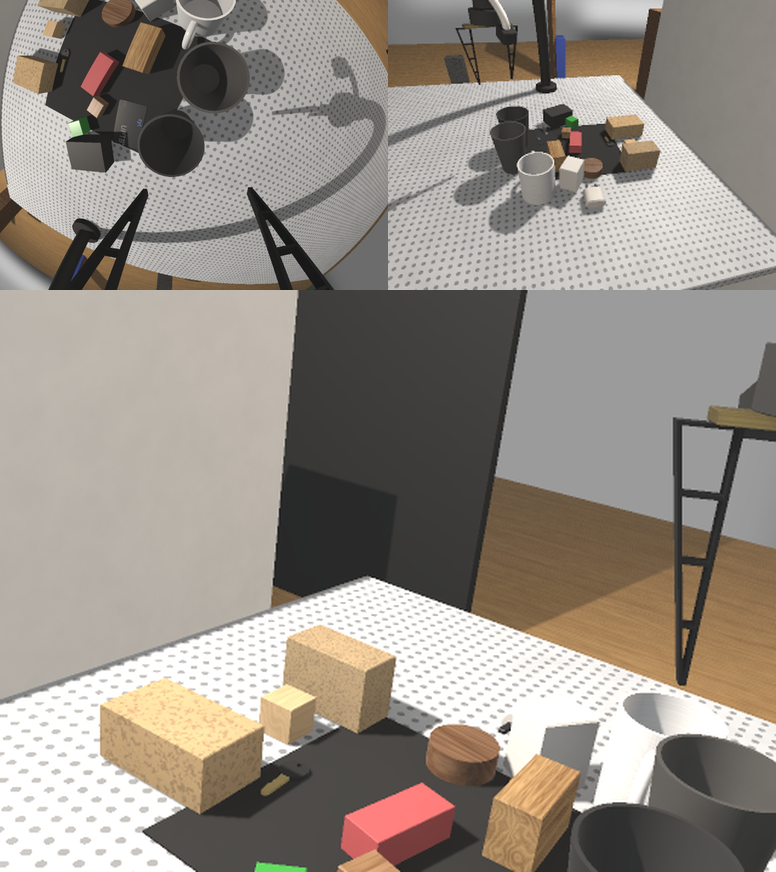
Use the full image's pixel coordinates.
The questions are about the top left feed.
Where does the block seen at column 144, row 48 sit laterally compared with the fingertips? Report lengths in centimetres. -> 7.5 left
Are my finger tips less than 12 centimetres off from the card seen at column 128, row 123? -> Nope
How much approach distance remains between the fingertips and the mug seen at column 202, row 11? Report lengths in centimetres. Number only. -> 19.6
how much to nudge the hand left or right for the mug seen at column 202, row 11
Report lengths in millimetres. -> 10 right
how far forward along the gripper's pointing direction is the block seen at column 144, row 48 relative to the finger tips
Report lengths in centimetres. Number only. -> 14.8
